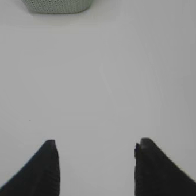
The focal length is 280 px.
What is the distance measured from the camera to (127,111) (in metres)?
0.383

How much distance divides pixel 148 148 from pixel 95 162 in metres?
0.248

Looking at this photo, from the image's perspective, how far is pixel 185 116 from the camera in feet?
1.228

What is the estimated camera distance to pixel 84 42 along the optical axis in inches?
18.23

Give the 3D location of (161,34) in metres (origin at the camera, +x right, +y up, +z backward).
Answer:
(0.104, 0.105, -0.463)

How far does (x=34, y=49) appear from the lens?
0.460 metres

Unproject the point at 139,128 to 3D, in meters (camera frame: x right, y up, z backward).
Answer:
(0.054, -0.040, -0.368)

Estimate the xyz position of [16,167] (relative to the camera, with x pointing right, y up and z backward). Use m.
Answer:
(-0.099, -0.085, -0.348)

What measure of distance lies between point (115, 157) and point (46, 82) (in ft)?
0.505

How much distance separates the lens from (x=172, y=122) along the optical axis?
0.371 m

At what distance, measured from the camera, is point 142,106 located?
386 millimetres

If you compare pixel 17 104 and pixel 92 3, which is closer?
pixel 17 104

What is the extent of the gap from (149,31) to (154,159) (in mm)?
400

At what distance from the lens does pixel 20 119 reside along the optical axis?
0.386 metres

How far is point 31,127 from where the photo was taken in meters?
0.378

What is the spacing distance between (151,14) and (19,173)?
1.489ft

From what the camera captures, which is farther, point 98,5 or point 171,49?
point 98,5

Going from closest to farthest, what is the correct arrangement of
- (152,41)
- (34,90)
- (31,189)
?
(31,189) → (34,90) → (152,41)

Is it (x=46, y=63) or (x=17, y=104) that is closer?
(x=17, y=104)

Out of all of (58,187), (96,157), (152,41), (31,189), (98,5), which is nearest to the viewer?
(31,189)

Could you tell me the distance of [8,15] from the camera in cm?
51.2

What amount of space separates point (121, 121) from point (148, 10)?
0.233m

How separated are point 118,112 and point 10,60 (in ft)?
0.641
